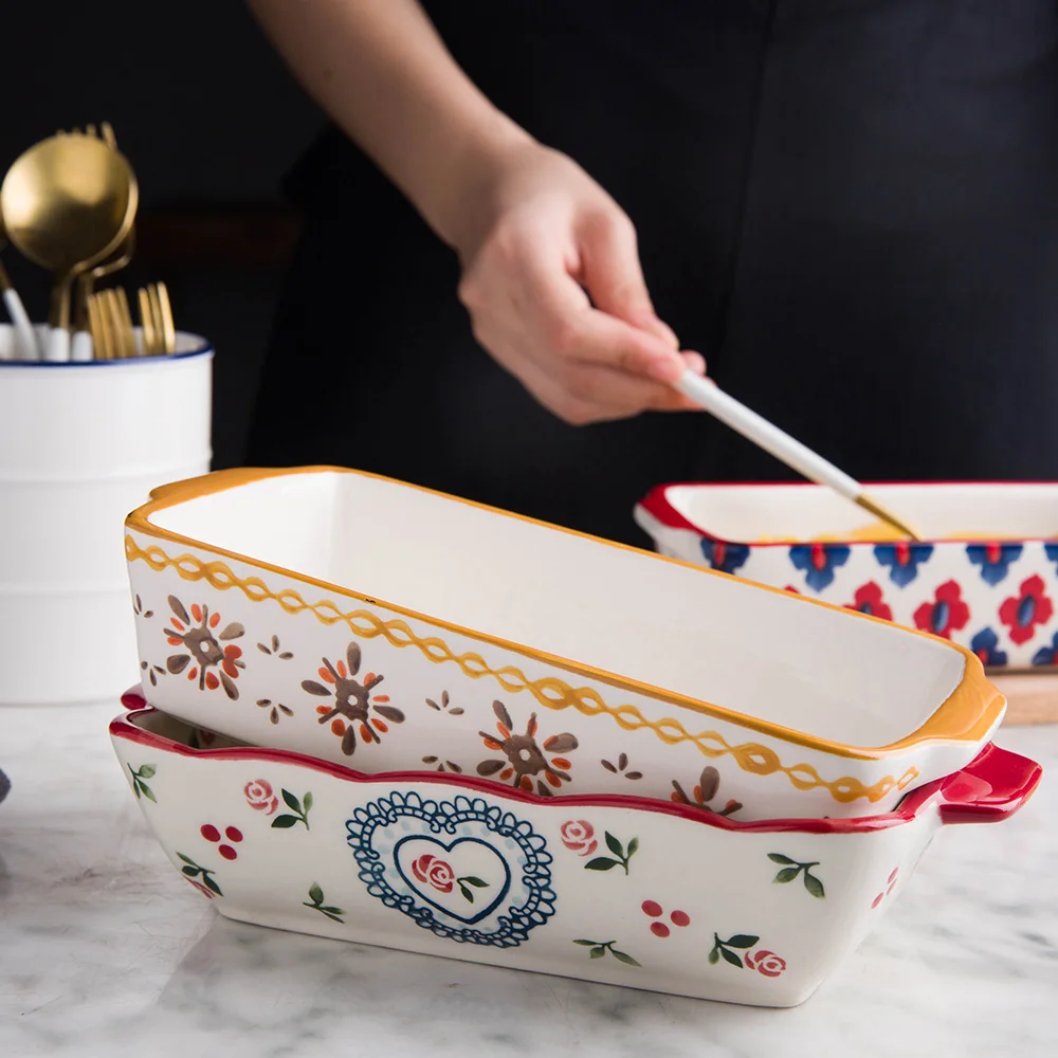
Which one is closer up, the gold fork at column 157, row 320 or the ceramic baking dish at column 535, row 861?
ceramic baking dish
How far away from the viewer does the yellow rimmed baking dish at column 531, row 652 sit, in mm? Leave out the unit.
519
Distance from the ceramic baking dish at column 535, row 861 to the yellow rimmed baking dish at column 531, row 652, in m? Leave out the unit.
0.055
